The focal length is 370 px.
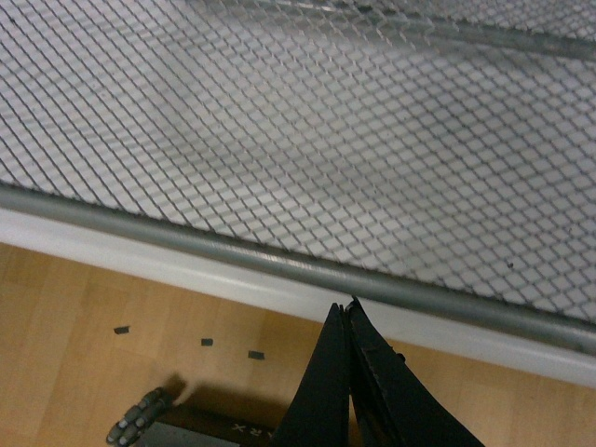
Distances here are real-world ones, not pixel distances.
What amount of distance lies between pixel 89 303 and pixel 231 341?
0.374m

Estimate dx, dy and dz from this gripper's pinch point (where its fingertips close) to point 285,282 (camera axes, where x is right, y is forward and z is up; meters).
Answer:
(-0.014, 0.070, -0.003)

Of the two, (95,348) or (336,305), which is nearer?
(336,305)

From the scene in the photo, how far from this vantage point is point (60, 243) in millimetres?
173

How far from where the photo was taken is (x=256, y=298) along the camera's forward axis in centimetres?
17.3

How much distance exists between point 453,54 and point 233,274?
152mm

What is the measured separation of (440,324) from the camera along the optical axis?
0.516 ft

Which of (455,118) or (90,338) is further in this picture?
(90,338)

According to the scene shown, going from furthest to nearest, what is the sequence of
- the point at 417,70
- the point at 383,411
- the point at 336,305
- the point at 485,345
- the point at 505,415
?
1. the point at 505,415
2. the point at 417,70
3. the point at 485,345
4. the point at 336,305
5. the point at 383,411

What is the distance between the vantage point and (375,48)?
0.186m

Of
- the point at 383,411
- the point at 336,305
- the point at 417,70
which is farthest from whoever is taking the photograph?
the point at 417,70

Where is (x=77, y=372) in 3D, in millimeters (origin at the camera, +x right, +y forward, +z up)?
(-540, 898, -355)

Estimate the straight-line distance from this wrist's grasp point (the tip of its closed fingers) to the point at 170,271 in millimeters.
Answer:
106

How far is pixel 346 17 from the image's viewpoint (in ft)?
0.632

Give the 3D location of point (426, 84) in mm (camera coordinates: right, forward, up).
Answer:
(62, 178, 70)

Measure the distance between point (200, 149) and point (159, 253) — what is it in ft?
0.179

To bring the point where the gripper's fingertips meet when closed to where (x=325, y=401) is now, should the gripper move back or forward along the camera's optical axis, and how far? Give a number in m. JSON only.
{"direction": "back", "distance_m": 0.034}

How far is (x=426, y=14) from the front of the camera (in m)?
0.189

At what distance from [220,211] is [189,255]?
0.087ft

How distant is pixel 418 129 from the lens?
6.74 inches

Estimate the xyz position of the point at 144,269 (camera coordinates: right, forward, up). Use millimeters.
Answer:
(-75, 182, -20)

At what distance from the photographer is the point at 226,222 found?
0.175 meters

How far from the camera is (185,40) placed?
19.6 cm

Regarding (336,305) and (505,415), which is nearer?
(336,305)

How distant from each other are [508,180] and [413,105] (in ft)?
0.179

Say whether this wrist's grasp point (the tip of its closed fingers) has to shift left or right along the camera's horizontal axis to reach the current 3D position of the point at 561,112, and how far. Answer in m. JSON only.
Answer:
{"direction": "right", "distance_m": 0.112}

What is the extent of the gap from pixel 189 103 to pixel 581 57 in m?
0.191
